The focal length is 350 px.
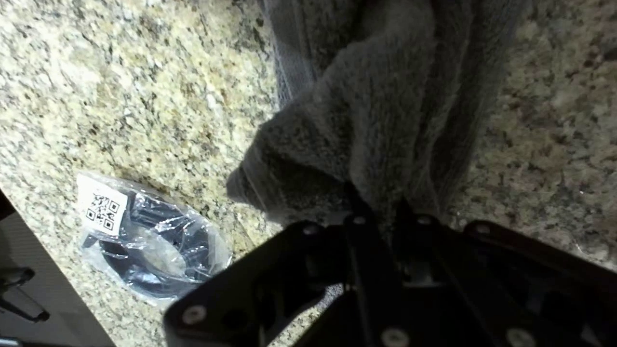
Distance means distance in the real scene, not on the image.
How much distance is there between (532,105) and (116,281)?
485mm

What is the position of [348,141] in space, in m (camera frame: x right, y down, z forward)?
(0.016, -0.014, 0.151)

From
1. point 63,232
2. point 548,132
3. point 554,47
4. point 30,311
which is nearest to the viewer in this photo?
point 554,47

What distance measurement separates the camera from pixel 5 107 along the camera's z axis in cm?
35.1

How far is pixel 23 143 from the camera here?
14.60 inches

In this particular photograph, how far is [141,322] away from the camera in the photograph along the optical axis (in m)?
0.483

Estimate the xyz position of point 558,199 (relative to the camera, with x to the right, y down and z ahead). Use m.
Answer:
(0.172, 0.018, 0.246)

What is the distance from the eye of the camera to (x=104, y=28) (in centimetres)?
27.7

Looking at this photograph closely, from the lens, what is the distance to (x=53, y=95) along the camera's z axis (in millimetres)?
326

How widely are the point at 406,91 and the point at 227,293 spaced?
0.328ft

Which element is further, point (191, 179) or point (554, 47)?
point (191, 179)

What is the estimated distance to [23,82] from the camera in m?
0.328

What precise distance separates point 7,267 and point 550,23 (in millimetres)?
2498

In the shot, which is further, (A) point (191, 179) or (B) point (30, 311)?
(B) point (30, 311)

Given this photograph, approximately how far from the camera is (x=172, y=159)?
0.325m

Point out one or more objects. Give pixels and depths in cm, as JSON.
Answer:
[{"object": "worktop", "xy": [163, 82], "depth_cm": 28.6}]

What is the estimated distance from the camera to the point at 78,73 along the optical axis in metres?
0.305

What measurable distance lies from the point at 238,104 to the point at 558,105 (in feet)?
0.716
